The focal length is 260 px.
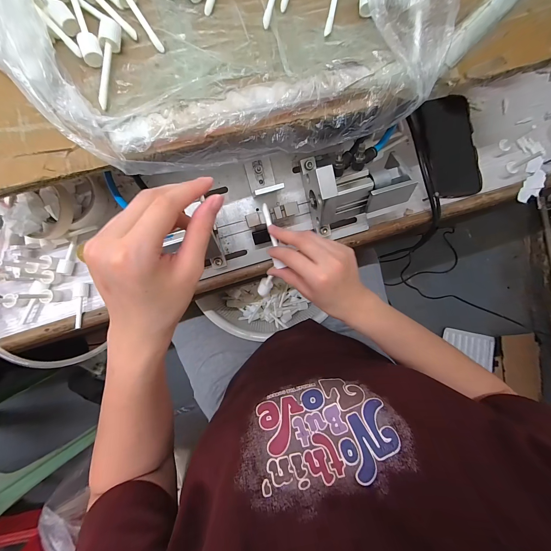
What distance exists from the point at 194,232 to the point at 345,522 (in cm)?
21.1

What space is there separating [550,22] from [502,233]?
51.48 inches

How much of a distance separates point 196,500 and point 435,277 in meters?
1.284

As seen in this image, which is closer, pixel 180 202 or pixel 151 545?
pixel 180 202

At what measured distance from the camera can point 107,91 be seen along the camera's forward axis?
24.5 cm

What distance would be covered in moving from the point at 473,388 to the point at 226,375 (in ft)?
1.239

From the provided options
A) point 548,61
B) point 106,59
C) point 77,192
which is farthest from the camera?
point 77,192

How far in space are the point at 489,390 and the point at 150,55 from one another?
0.505m

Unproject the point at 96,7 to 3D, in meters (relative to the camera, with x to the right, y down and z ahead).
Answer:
(-0.180, -0.270, 0.246)

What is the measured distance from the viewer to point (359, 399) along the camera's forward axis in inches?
9.41

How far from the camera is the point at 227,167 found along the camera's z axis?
13.31 inches

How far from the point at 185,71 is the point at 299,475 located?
0.379 metres

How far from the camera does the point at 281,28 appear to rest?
27.0 cm

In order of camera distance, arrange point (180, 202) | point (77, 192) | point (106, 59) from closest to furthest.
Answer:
point (180, 202) → point (106, 59) → point (77, 192)

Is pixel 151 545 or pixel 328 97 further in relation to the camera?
pixel 328 97

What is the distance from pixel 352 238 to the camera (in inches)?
15.60

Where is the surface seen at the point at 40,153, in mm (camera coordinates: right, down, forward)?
(-232, -121, 244)

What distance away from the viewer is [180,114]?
9.31 inches

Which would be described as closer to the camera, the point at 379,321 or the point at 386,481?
the point at 386,481

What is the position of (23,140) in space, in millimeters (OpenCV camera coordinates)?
(-251, -135, 246)

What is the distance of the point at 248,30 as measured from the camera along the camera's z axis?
0.262 m

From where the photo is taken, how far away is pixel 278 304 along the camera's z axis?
623 millimetres

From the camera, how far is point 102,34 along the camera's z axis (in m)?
0.237
